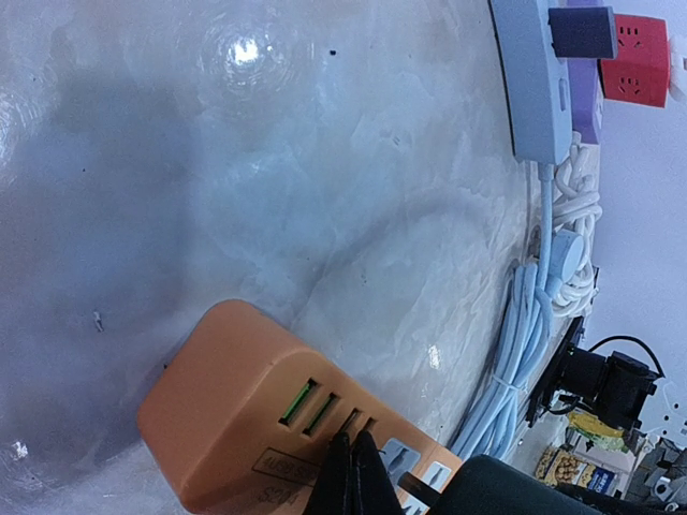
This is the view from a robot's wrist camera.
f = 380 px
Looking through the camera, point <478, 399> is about 25 centimeters away.
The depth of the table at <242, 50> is 8 centimeters.
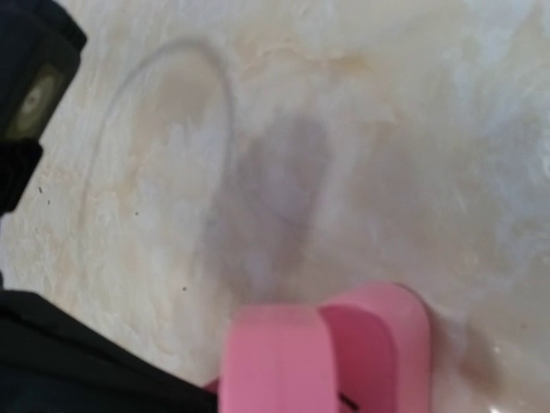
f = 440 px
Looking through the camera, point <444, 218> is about 12 centimeters away.
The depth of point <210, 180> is 19 centimeters.
